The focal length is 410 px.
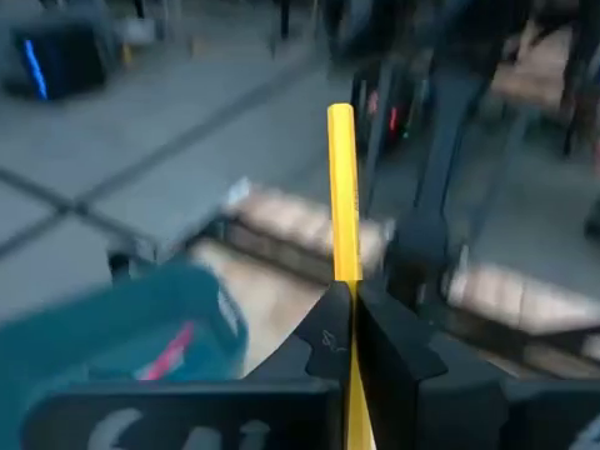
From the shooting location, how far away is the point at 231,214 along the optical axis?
30.14 inches

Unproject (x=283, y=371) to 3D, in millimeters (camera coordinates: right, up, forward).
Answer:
(-2, -22, 60)

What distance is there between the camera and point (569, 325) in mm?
499

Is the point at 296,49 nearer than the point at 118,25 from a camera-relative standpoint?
No

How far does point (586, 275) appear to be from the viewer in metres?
1.789

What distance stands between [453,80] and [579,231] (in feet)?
6.320

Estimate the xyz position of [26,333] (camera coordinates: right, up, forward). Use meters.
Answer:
(-0.317, -0.126, 0.474)

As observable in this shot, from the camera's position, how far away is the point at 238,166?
7.946 feet

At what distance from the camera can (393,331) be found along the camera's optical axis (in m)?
0.073

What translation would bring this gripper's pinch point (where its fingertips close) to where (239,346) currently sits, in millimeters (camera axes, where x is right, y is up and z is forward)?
(-82, -118, 348)

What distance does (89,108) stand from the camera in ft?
9.684

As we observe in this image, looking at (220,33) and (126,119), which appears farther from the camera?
(220,33)

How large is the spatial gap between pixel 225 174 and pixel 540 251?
1706 mm

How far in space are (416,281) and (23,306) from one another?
167.4 cm

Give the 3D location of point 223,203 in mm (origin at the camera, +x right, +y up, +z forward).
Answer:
(-153, 44, 818)

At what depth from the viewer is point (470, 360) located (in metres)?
0.062

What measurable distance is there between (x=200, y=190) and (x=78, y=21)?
177.5 centimetres

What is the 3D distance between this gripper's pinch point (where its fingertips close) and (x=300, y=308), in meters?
0.532

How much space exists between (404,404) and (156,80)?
3.738 metres

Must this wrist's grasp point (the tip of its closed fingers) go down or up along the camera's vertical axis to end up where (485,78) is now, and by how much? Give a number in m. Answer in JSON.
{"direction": "up", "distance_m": 0.221}

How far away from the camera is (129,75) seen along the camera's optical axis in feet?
11.326

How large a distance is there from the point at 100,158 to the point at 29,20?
1321 mm

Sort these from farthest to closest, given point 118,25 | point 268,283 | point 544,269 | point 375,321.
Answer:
point 118,25 > point 544,269 > point 268,283 > point 375,321

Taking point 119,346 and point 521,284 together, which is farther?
point 521,284

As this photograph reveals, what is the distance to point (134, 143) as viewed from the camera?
8.531 ft

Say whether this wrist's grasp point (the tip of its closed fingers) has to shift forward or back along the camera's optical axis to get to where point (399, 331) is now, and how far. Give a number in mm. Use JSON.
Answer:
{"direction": "back", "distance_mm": 36}

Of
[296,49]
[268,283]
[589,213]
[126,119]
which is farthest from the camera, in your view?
[296,49]
